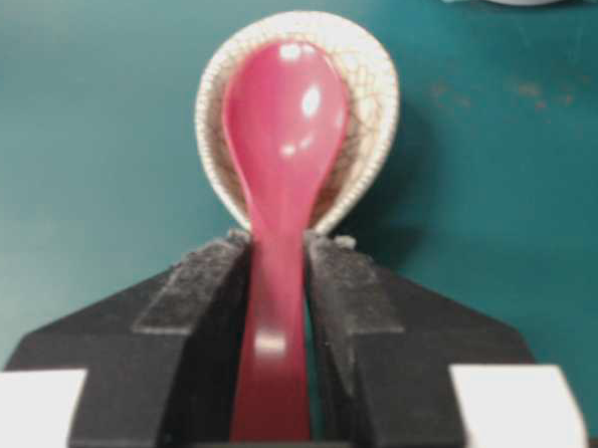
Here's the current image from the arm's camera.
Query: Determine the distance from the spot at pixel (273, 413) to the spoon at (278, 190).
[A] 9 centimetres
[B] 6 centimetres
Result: B
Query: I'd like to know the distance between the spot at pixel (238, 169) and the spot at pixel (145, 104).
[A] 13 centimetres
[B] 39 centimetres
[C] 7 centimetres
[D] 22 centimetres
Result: C
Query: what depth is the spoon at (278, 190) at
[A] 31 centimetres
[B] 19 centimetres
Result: B
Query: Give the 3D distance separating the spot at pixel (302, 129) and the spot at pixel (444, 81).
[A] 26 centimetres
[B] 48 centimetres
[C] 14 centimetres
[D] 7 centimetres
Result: D
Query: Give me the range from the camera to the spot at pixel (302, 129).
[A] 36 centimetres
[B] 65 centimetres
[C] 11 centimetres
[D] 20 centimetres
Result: D
